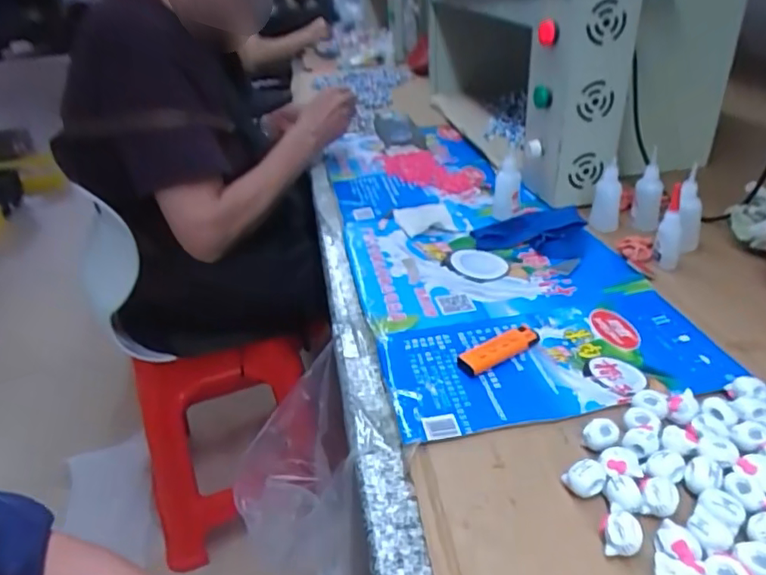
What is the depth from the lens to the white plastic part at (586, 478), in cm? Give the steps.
Edges: (571, 492), (601, 463)
Physical size across the line of sight ≈ 2.9 cm
Size in pixels = √((601 - 571)² + (492 - 463)²) = 42 px
Focal length ≈ 580 px
Distance from the camera = focal length · physical size / size in pixels = 580 · 2.9 / 42 = 40.0 cm
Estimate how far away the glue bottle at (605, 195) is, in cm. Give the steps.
Edges: (614, 156), (607, 233)
Physical size across the line of sight ≈ 9.9 cm
Size in pixels = √((614 - 607)² + (233 - 156)²) = 77 px
Distance from the camera = focal length · physical size / size in pixels = 580 · 9.9 / 77 = 74.6 cm
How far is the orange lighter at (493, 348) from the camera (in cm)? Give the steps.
Edges: (460, 368), (536, 332)
Physical size across the line of sight ≈ 7.6 cm
Size in pixels = √((536 - 460)² + (368 - 332)²) = 84 px
Distance from the camera = focal length · physical size / size in pixels = 580 · 7.6 / 84 = 52.5 cm
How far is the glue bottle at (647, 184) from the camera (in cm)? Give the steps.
Edges: (655, 146), (642, 231)
Physical size across the line of sight ≈ 10.8 cm
Size in pixels = √((655 - 642)² + (231 - 146)²) = 86 px
Distance from the camera = focal length · physical size / size in pixels = 580 · 10.8 / 86 = 72.8 cm
